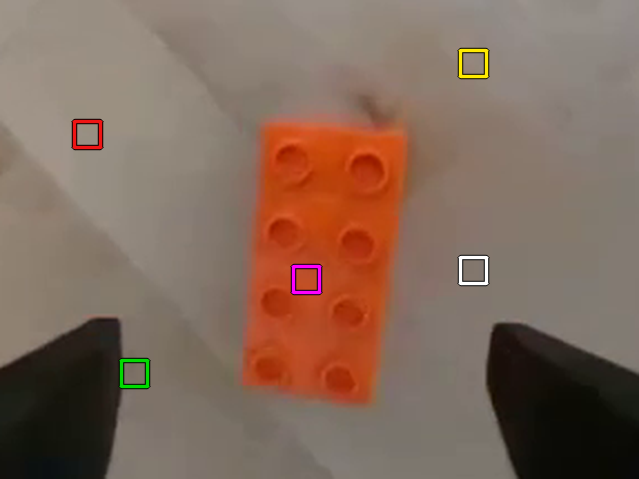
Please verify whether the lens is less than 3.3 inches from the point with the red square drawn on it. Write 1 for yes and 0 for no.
0
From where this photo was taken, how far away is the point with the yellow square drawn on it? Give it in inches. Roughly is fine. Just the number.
6
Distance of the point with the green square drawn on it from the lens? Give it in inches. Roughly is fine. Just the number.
7
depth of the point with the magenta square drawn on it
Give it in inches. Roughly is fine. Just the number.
6
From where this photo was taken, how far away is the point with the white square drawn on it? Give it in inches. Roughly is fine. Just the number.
7
